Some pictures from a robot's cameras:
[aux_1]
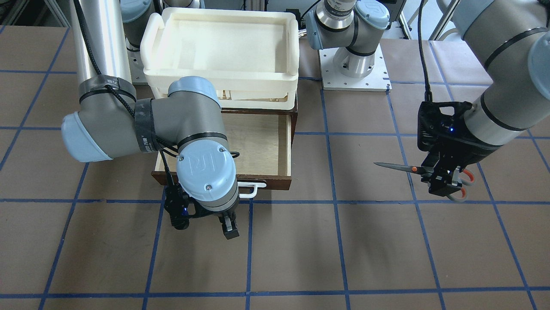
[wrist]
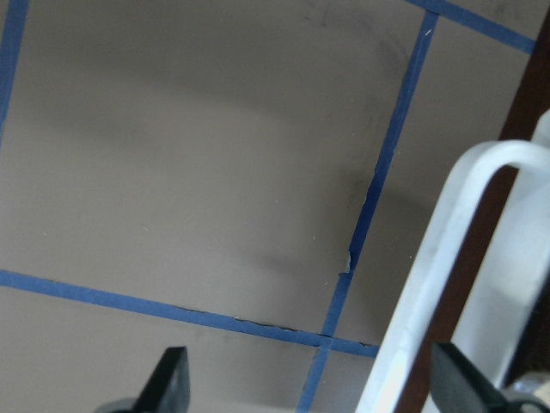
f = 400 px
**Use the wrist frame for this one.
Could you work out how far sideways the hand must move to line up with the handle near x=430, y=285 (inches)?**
right by 1.6

